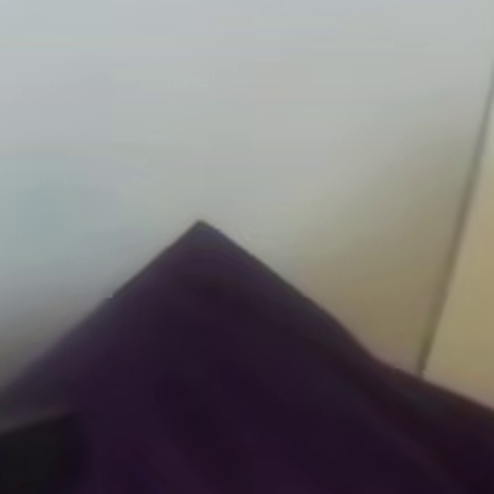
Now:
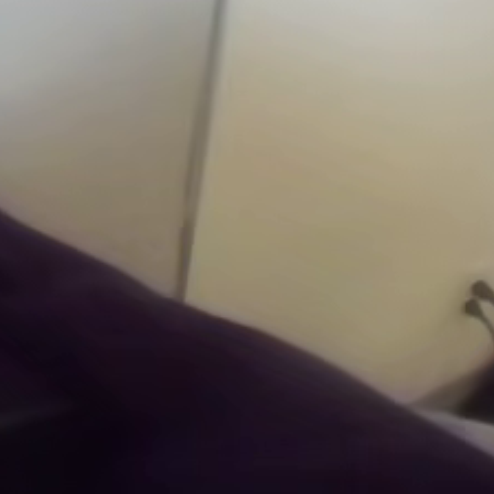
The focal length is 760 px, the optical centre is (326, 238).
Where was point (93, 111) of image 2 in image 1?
[371, 244]
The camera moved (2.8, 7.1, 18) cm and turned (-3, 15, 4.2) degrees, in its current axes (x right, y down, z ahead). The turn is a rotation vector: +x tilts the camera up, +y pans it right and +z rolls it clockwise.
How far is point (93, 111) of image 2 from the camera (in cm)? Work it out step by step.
Match in image 1: (371, 244)
Lens distortion: too large to triangulate
Depth by eye ≈ 57.9 cm
